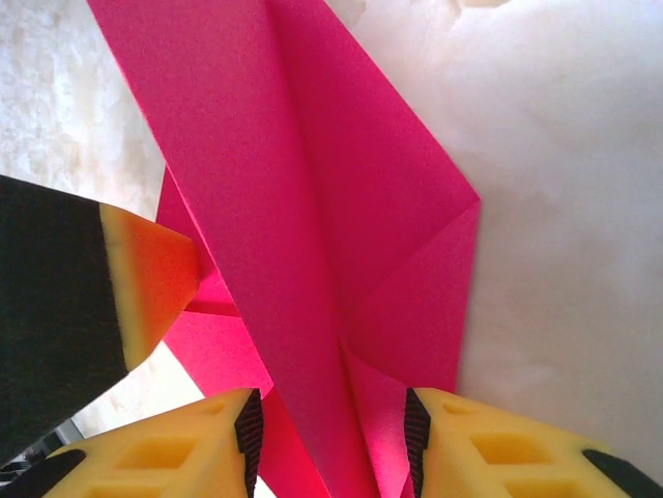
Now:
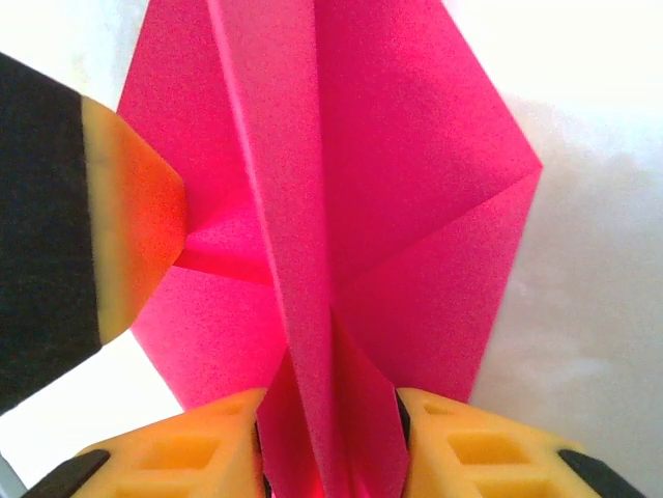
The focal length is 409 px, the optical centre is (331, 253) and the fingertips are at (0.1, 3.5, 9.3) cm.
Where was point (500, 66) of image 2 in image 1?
[439, 125]
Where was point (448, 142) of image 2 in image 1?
[405, 190]
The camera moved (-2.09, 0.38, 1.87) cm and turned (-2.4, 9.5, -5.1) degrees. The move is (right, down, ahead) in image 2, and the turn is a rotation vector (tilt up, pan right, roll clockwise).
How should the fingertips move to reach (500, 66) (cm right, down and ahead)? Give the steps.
In image 1: (439, 125)
Lens distortion: small
Without the rotation = (439, 125) rotated by (2.4, -9.5, 5.1) degrees = (381, 117)
Disparity in x = 381 - 500 = -119 px
Pixels from centre = 381 - 331 = 50 px
Depth = (focal length * move right - pixels from centre * move ahead) / disparity = (409 * (-2.09) - 50 * 1.87) / (-119) = (-854.81 - 93.5) / (-119) = -948.31 / (-119) = 8.0 cm
Right of the camera = (x - centre x) * depth / focal length = (500 - 331) * 8.0 / 409 = 3.3 cm
Down from the camera = (y - centre y) * depth / focal length = (66 - 253) * 8.0 / 409 = -3.7 cm
Offset = (right, down, depth) - fingertips = (3.3, -3.7, 8.0) - (0.1, 3.5, 9.3) = (3.2, -7.2, -1.3) cm
Would the fingertips close on that exact spot? no
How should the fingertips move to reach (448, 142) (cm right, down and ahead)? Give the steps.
In image 1: (405, 190)
Lens distortion: small
Without the rotation = (405, 190) rotated by (2.4, -9.5, 5.1) degrees = (343, 177)
Disparity in x = 343 - 448 = -105 px
Pixels from centre = 343 - 331 = 12 px
Depth = (focal length * move right - pixels from centre * move ahead) / disparity = (409 * (-2.09) - 12 * 1.87) / (-105) = (-854.81 - 22.44) / (-105) = -877.25 / (-105) = 8.4 cm
Right of the camera = (x - centre x) * depth / focal length = (448 - 331) * 8.4 / 409 = 2.4 cm
Down from the camera = (y - centre y) * depth / focal length = (142 - 253) * 8.4 / 409 = -2.3 cm
Offset = (right, down, depth) - fingertips = (2.4, -2.3, 8.4) - (0.1, 3.5, 9.3) = (2.3, -5.8, -0.9) cm
Would the fingertips close on that exact spot? no
